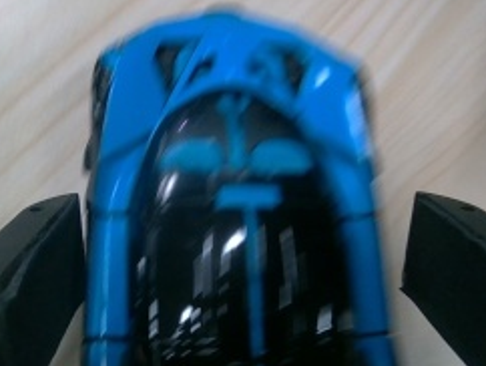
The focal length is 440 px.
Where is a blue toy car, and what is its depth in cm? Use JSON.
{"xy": [237, 342], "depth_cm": 7.4}
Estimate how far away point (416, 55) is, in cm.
14.0
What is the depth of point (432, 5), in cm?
14.7
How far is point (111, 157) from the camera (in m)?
0.09
